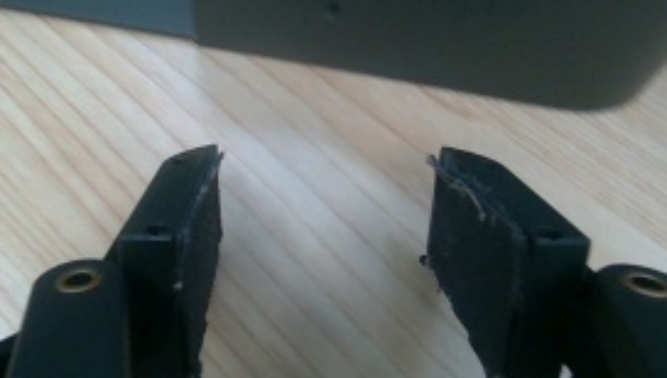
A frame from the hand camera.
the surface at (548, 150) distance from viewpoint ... 0.133 meters
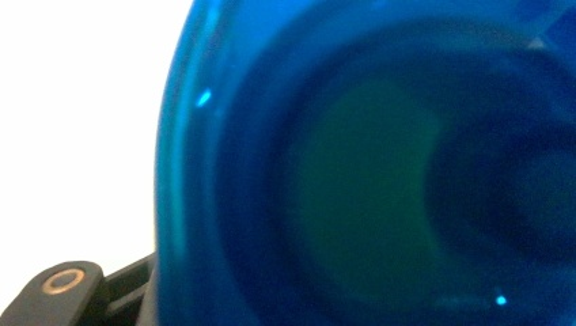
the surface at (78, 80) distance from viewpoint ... 0.190 meters
